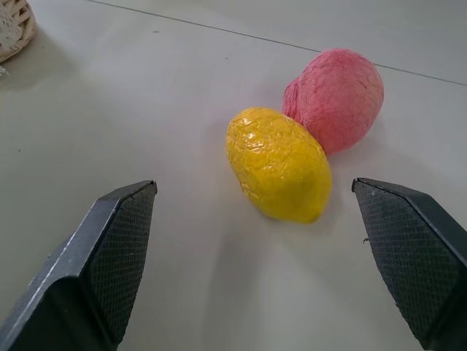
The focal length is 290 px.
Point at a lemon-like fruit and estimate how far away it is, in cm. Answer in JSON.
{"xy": [279, 164], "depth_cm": 13.2}
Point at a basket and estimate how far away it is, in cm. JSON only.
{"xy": [26, 29], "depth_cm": 24.5}
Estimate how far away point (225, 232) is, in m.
0.148
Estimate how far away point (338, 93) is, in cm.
16.2
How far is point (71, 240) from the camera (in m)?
0.061
